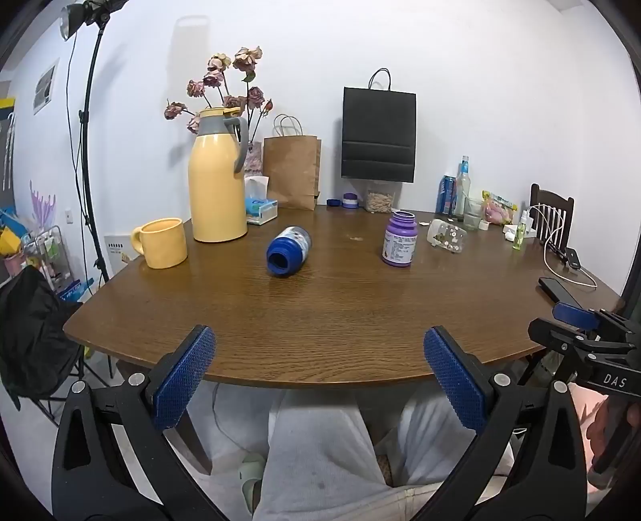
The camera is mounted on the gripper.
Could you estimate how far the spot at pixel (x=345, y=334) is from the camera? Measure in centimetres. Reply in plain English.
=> 28.7 cm.
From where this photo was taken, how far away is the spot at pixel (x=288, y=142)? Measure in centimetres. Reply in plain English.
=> The spot at pixel (x=288, y=142) sits about 80.3 cm away.
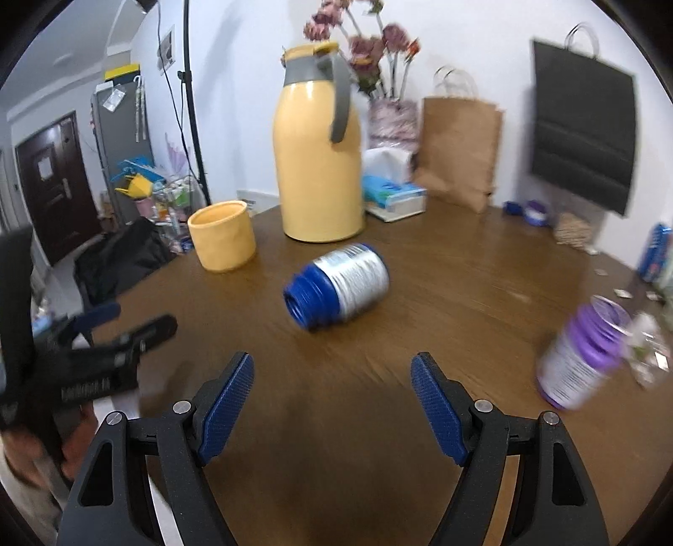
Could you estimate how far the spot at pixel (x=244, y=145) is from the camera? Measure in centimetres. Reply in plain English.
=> 101.8 cm.
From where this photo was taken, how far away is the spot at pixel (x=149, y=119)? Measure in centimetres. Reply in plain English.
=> The spot at pixel (x=149, y=119) sits about 154.4 cm away.
